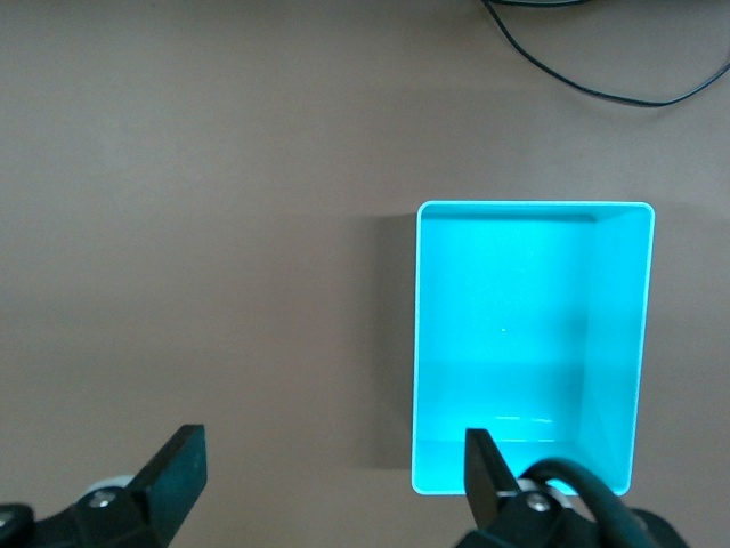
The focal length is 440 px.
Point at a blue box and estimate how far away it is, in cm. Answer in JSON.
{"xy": [533, 288], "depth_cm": 55.4}
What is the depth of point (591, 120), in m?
0.529
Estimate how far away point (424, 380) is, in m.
0.570
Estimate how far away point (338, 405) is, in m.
0.578
